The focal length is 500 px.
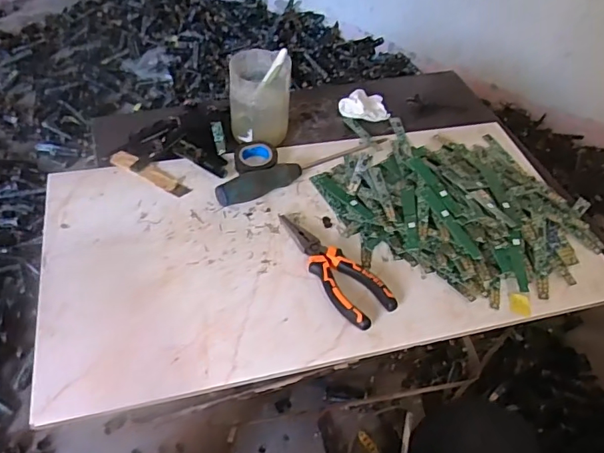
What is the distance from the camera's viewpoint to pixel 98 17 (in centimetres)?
144.6

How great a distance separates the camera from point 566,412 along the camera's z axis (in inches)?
32.35

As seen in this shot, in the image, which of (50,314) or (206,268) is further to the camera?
(206,268)

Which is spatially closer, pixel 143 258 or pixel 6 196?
pixel 143 258

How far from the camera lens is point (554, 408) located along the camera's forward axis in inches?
32.94

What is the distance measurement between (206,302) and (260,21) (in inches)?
46.08

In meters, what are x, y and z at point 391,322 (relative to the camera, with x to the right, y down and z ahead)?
(0.087, 0.094, 0.493)

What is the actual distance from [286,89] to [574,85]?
872 millimetres

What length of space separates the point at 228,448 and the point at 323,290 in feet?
1.474

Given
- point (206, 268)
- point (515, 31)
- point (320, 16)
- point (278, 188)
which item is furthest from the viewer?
point (320, 16)

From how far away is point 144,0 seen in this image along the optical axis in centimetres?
151.5

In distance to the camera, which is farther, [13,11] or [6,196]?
[13,11]

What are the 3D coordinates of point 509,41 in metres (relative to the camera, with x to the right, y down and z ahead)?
(0.491, -0.437, 1.192)

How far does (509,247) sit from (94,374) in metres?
0.426

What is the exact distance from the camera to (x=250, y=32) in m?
1.446

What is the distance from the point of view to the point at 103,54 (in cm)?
138.2

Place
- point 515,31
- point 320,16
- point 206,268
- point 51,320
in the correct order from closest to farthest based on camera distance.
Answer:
point 51,320, point 206,268, point 515,31, point 320,16

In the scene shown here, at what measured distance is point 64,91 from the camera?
4.129 ft

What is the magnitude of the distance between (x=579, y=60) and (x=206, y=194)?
0.977 m

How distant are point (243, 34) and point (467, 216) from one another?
1.122 m

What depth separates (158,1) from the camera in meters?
1.501

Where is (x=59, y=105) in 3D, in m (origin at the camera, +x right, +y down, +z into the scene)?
(-0.593, -0.296, 1.234)

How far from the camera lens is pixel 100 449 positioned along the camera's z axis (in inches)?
31.32
